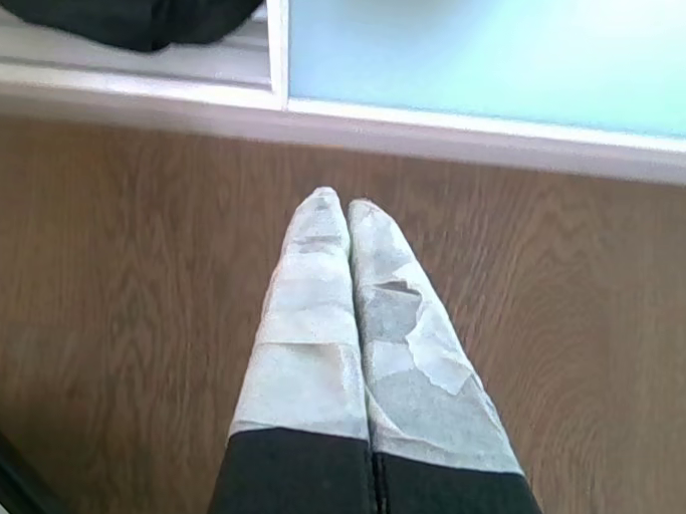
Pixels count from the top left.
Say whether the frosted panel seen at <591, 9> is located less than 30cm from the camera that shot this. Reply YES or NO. NO
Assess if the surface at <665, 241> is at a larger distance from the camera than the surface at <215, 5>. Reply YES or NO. YES
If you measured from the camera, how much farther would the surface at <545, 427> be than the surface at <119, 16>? 14.5cm
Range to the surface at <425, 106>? 57.6cm
